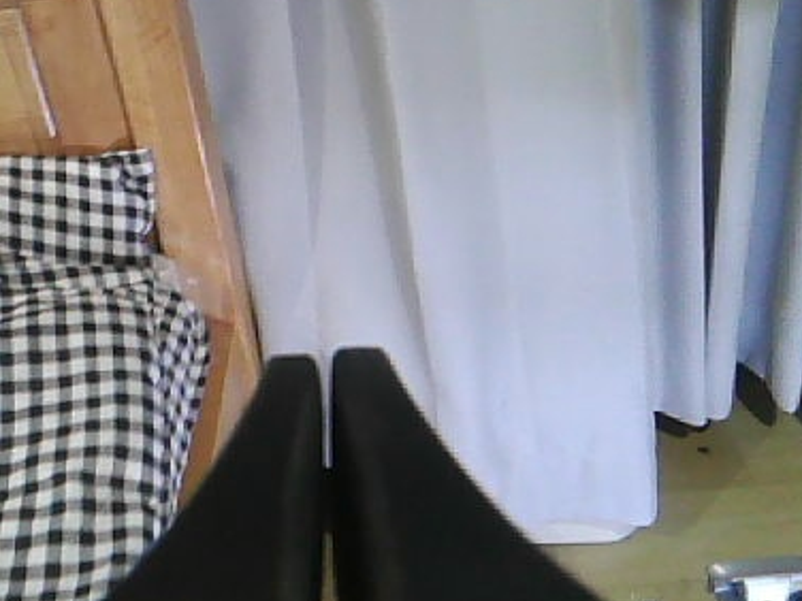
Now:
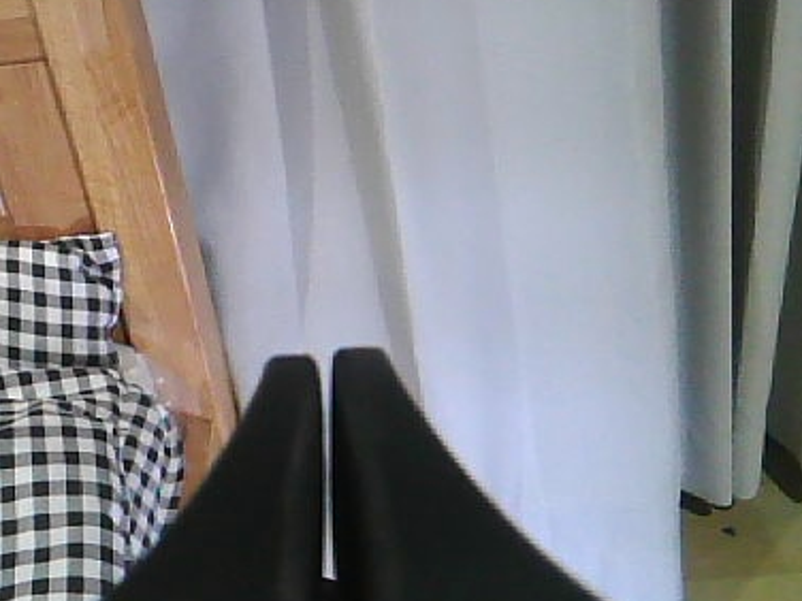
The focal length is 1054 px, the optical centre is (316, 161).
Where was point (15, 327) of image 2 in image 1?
[63, 229]
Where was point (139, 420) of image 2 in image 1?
[171, 311]
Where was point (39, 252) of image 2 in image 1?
[84, 166]
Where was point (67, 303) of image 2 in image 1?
[108, 210]
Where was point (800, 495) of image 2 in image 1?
[770, 417]
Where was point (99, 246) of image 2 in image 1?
[136, 160]
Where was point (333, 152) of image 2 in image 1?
[343, 86]
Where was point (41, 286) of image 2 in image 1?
[85, 195]
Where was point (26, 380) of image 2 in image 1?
[73, 273]
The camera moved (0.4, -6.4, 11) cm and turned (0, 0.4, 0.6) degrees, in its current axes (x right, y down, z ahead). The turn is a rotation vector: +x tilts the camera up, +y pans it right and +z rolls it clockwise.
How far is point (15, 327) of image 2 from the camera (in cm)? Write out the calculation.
In image 1: (63, 229)
Lens distortion: small
Corrected for the turn = (63, 229) rotated by (0, -0.4, -0.6) degrees = (56, 232)
Shift in y = 232 - 327 = -95 px
Pixels from centre = 232 - 161 = 71 px
Depth = (focal length × move down - pixels from centre × move ahead) / shift = (1054 × (-6.4) - 71 × 11) / (-95) = (-6745.6 - 781) / (-95) = -7526.6 / (-95) = 79.2 cm
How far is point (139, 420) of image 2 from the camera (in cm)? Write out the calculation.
In image 1: (171, 311)
Lens distortion: small
Corrected for the turn = (171, 311) rotated by (0, -0.4, -0.6) degrees = (165, 313)
Shift in y = 313 - 420 = -107 px
Pixels from centre = 313 - 161 = 152 px
Depth = (focal length × move down - pixels from centre × move ahead) / shift = (1054 × (-6.4) - 152 × 11) / (-107) = (-6745.6 - 1672) / (-107) = -8417.6 / (-107) = 78.7 cm
